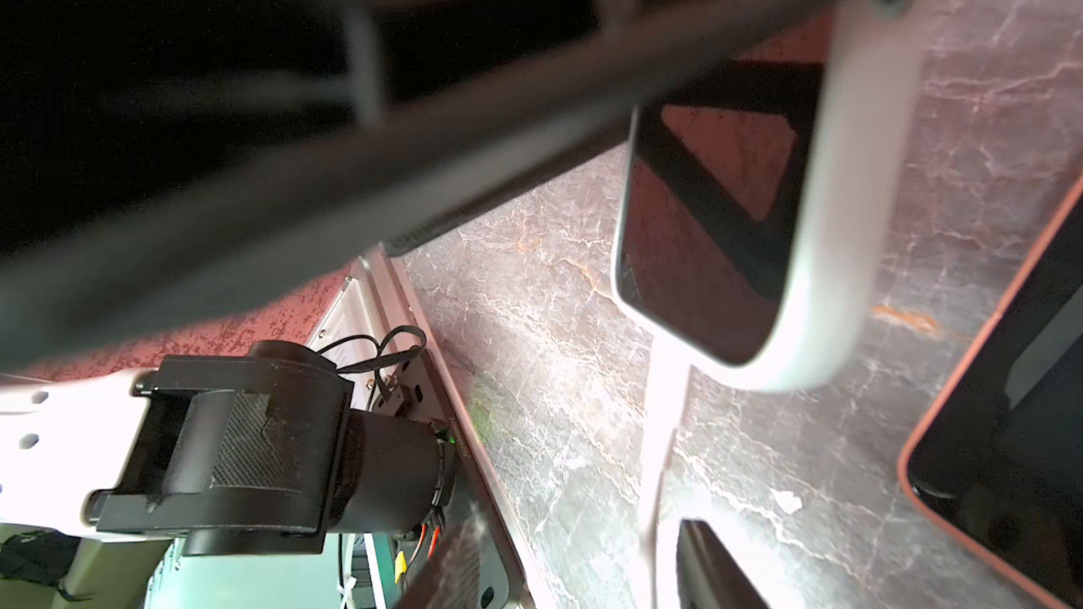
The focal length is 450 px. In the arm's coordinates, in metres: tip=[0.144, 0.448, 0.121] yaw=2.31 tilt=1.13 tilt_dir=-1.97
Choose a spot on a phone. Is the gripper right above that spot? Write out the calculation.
Phone: at (1064, 453)
Going straight down, the gripper lands at: (766, 558)
Offset right in the image ≈ 0.088 m
Offset up in the image ≈ 0.024 m
Image right, in the arm's axes = (cos(yaw), sin(yaw)) = (cos(2.31), sin(2.31)) = (-0.674, 0.739)
Image up, in the arm's axes = (-sin(yaw), cos(yaw)) = (-0.739, -0.674)
Move = offset right × image right + offset up × image up = 0.088 × (-0.674, 0.739) + 0.024 × (-0.739, -0.674) = (-0.077, 0.049) m
Target = tip + move = (0.144, 0.448) + (-0.077, 0.049) = (0.067, 0.497) m
Distance to move = √((-0.077)² + 0.049²) = 0.091 m
Lined up (within 0.02 m)? 0.091 ≥ 0.02, so no
